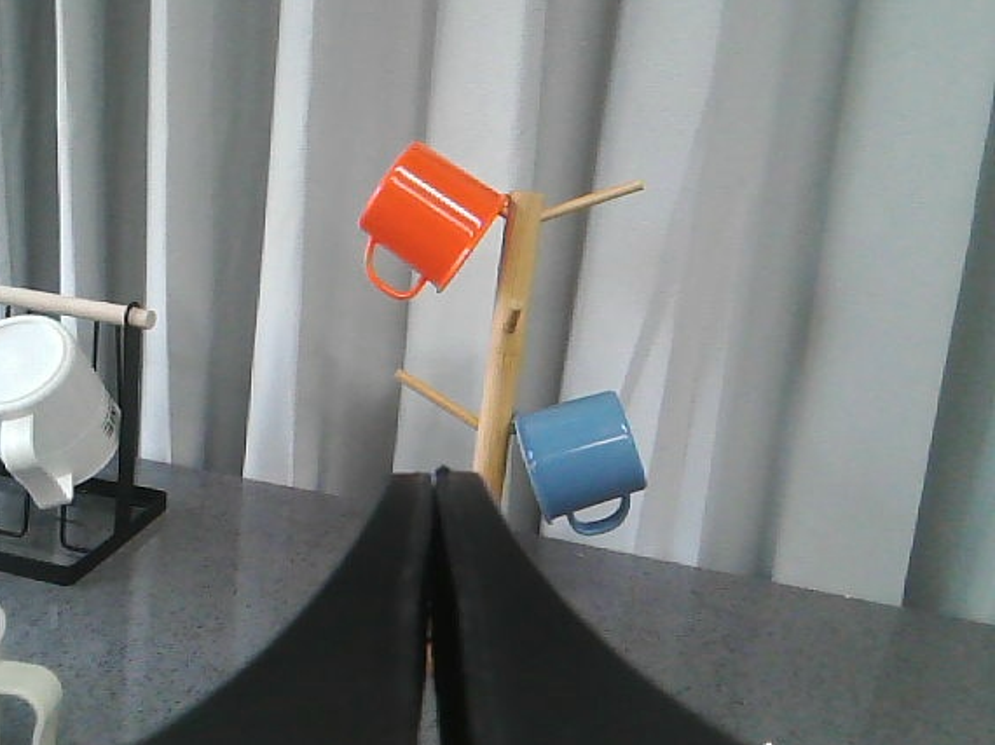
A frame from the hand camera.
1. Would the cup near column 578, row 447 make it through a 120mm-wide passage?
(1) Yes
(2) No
(1)
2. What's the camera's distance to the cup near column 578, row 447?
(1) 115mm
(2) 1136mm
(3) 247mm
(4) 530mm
(4)
